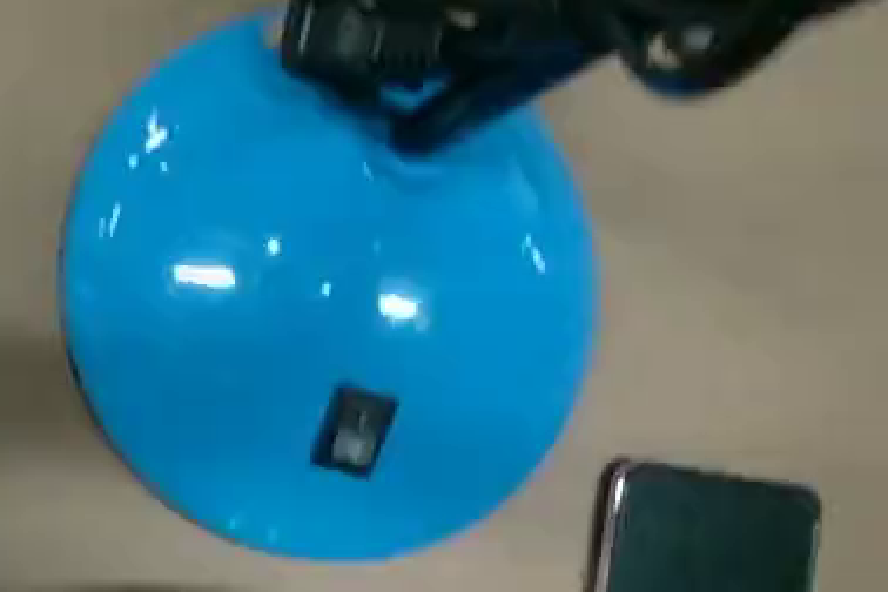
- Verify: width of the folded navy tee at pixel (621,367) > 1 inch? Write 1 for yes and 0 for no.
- No folded navy tee in view.
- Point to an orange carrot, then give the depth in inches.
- Not in frame.
